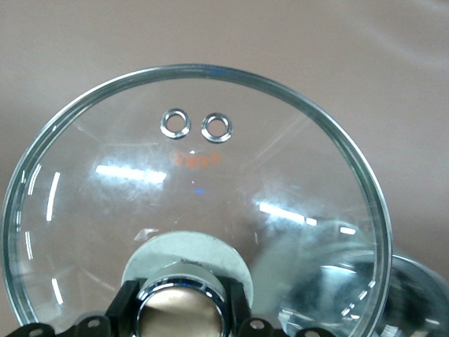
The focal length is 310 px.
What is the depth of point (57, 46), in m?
0.44
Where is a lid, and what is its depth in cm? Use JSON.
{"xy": [218, 153], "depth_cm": 19.2}
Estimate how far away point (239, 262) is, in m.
0.16
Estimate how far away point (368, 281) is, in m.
0.18
